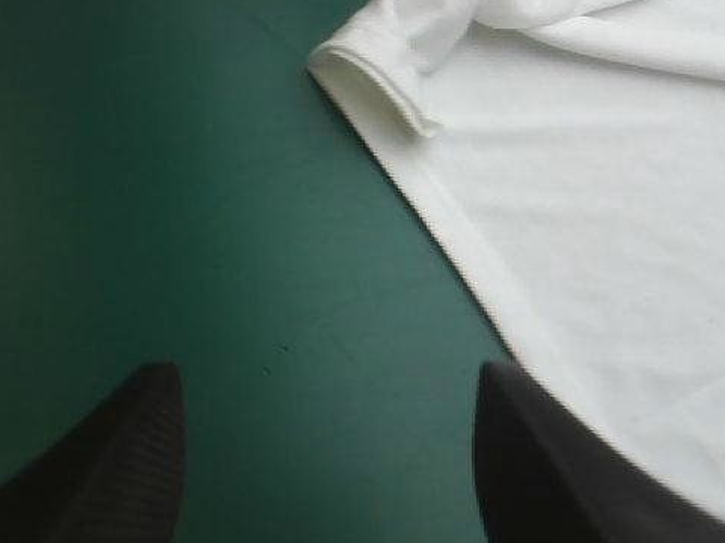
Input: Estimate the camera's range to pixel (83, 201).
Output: roughly 15.0 in
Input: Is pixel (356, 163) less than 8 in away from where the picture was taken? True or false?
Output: false
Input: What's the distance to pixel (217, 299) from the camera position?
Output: roughly 14.5 in
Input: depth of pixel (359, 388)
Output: roughly 14.1 in
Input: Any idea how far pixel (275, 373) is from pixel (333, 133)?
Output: roughly 5.2 in
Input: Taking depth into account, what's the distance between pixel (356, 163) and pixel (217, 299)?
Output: roughly 4.0 in
